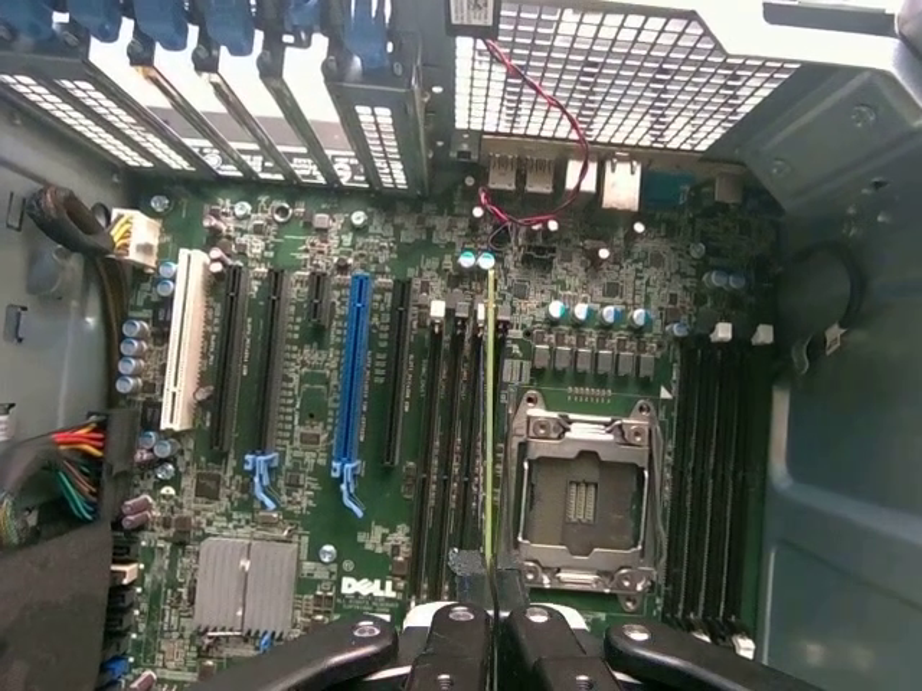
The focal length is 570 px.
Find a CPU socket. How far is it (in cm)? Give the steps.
Position in the image: (584, 497)
Edge pixels: (576, 589), (587, 416)
Apparent span = √((587 − 576)² + (589 − 416)²) = 173 px
Real span ≈ 8.4 cm
Depth = focal length × real span / apparent span = 570 × 8.4 / 173 = 27.7 cm
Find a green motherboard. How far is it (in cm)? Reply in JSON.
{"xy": [602, 295], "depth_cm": 28.6}
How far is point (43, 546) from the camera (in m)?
0.209
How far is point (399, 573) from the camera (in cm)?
27.7
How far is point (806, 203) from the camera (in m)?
0.230
